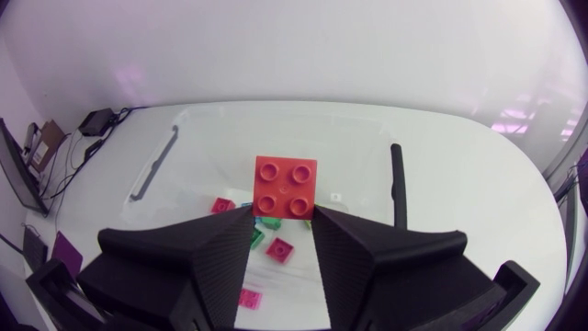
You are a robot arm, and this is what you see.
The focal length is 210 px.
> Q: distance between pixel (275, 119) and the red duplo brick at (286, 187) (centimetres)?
15.5 centimetres
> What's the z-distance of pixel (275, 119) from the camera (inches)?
9.7 inches
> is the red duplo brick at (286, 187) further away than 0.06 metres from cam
Yes
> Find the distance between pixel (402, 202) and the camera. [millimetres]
148 millimetres
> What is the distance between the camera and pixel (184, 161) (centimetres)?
28.0 centimetres
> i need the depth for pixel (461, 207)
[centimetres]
29.1 centimetres
